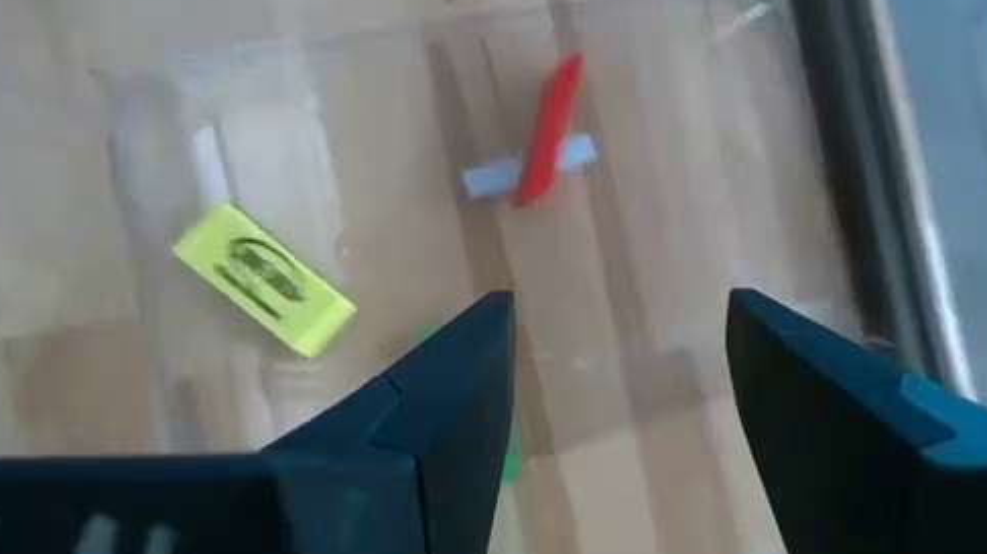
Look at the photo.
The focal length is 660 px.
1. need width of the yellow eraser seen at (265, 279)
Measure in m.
Looks like 0.021 metres.
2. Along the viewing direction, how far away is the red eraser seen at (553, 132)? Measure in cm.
22.3 centimetres, roughly.
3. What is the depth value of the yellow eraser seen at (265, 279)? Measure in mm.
Around 190 millimetres.
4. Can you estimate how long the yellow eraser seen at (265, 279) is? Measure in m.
0.051 metres end to end.
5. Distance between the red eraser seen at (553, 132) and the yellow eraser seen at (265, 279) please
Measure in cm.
Close to 10.0 centimetres.
